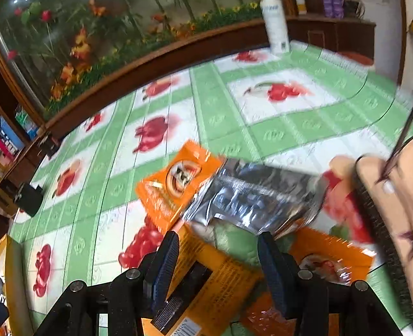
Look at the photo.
| the spot at (x=200, y=275)/the silver packet at (x=252, y=196) farther from lens | The silver packet at (x=252, y=196). |
| estimated depth of the spot at (x=318, y=54) | 29.6 cm. |
| range offset the spot at (x=74, y=138) behind the spot at (x=83, y=166) | 13.2 cm. |
| the spot at (x=94, y=37) range from camera | 82.8 cm. |
| the spot at (x=205, y=289) depth from viewpoint | 11.2 cm. |
| depth reading for the spot at (x=352, y=292) | 5.3 cm. |
